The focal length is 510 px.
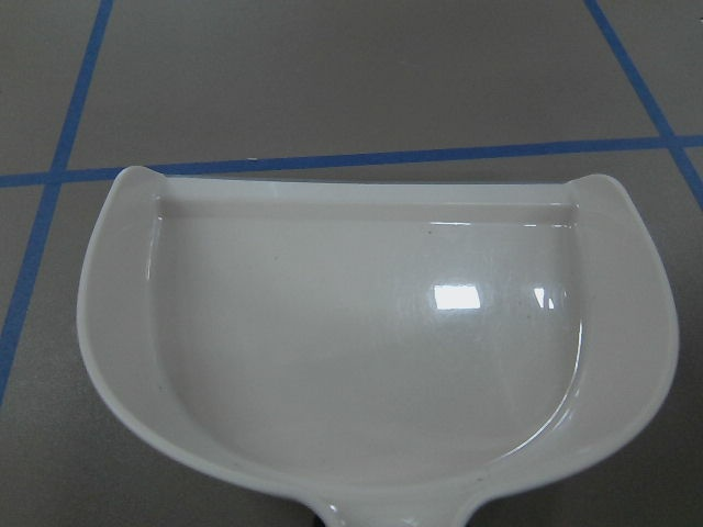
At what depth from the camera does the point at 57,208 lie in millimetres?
306

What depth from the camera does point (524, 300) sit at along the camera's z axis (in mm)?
257

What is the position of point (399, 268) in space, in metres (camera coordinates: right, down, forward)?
(0.024, 0.001, 0.264)

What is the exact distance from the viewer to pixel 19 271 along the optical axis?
28.2 centimetres

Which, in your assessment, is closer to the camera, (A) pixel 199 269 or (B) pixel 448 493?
(B) pixel 448 493

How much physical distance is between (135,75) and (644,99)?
36.0 centimetres

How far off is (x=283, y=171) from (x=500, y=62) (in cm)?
18.5

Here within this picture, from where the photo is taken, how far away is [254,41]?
38.8cm

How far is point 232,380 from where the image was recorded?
24.0 centimetres

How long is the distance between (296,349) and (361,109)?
18.3 centimetres

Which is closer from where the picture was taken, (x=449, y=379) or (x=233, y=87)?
(x=449, y=379)

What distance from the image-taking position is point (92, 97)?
357 millimetres

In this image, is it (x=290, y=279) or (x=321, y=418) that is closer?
(x=321, y=418)

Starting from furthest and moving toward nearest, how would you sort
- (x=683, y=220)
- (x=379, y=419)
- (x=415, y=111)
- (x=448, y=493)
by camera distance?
1. (x=415, y=111)
2. (x=683, y=220)
3. (x=379, y=419)
4. (x=448, y=493)

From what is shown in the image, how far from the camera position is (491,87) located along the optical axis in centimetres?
36.0

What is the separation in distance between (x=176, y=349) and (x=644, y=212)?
0.273m

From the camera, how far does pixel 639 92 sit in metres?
0.357

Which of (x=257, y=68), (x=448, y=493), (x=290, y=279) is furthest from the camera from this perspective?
(x=257, y=68)

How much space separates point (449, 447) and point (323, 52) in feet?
0.962

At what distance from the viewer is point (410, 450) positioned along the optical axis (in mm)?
223

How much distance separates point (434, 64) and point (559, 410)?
258mm

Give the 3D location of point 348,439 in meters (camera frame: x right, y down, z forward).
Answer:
(-0.001, 0.077, 0.226)

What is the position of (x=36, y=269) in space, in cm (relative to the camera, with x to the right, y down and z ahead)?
(-17.5, 0.2, 28.3)
